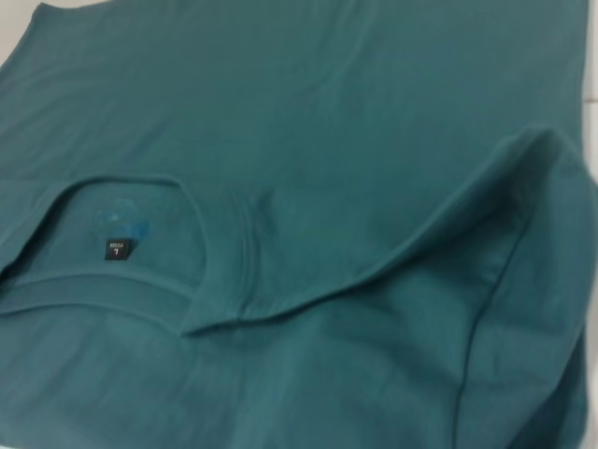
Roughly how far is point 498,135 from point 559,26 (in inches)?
3.80

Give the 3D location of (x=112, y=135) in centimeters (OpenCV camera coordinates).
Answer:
(-14.8, -7.0, 43.9)

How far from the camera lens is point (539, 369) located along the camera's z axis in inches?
9.03

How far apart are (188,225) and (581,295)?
222 millimetres

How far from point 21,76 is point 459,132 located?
0.437 metres

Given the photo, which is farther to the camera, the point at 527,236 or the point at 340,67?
the point at 340,67

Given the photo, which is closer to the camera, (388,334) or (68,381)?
(388,334)

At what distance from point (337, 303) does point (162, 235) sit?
13.2 centimetres

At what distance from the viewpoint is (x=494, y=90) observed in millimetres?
339

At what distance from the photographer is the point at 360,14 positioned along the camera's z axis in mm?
432

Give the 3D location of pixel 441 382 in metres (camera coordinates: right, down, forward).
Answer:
(0.058, 0.066, 0.242)

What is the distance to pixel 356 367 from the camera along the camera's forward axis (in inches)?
10.19

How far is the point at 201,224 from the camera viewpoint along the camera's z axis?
1.144 feet

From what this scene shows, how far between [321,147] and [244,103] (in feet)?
0.283

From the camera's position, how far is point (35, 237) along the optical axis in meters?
0.394

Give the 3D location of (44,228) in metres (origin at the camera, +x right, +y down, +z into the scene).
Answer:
(-0.181, 0.002, 0.397)

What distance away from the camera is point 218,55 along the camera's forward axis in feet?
1.514

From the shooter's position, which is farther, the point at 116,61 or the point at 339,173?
the point at 116,61

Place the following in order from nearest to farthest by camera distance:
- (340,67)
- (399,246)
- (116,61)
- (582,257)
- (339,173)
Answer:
(582,257), (399,246), (339,173), (340,67), (116,61)

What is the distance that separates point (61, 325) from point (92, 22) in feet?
1.189

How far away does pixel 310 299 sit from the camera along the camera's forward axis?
0.289 metres

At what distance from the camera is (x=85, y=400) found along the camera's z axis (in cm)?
29.7

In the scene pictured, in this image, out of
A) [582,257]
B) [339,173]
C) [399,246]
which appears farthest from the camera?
[339,173]
